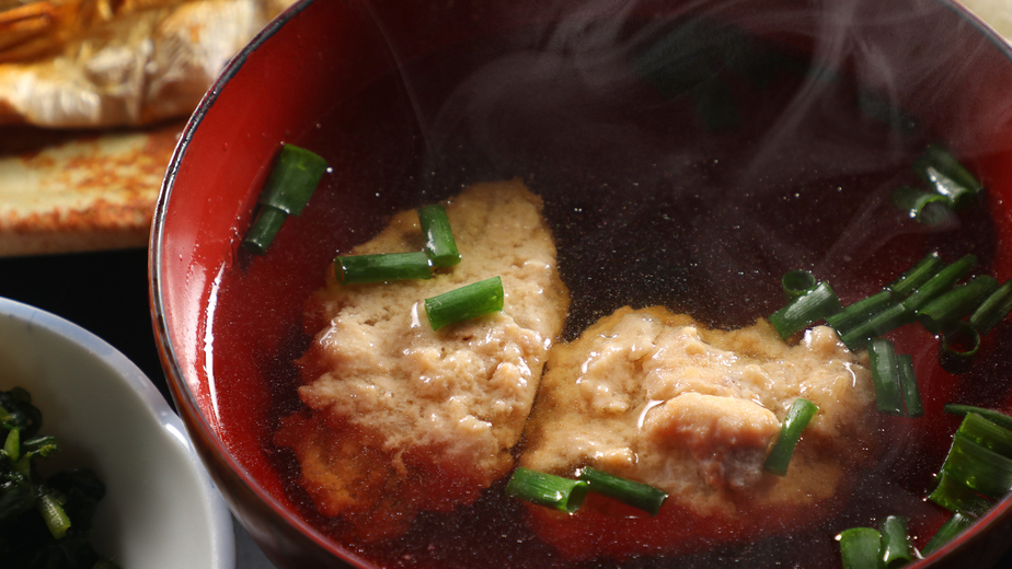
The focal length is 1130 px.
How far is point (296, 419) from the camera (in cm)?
14.1
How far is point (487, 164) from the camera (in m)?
0.166
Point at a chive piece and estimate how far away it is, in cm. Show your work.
Pixel: (284, 194)
Edges: (251, 250), (309, 151)
Apparent span = √((309 − 251)² + (250 − 151)²) = 115 px
Actual span ≈ 1.6 cm
Depth = focal length × actual span / apparent span = 1130 × 1.6 / 115 = 15.7 cm
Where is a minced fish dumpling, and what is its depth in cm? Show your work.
Pixel: (697, 429)
Edges: (526, 442), (874, 416)
Apparent span = √((874 − 526)² + (442 − 416)²) = 349 px
Actual span ≈ 4.2 cm
Depth = focal length × actual span / apparent span = 1130 × 4.2 / 349 = 13.6 cm
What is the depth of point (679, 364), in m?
0.140
